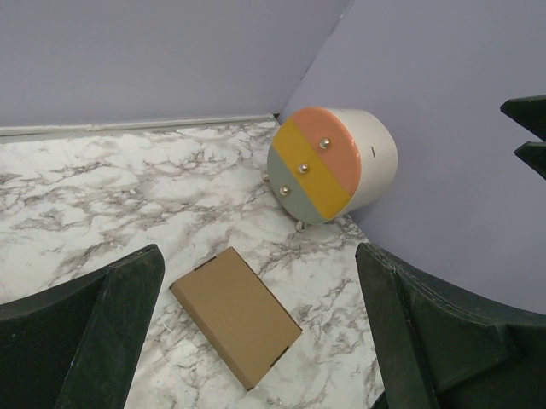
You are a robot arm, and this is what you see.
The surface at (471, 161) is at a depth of 72.3 cm.
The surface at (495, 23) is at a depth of 63.5 cm.
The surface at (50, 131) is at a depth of 60.8 cm.
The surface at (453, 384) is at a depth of 7.2 cm.
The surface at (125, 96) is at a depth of 66.4 cm.
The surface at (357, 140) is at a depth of 62.9 cm.
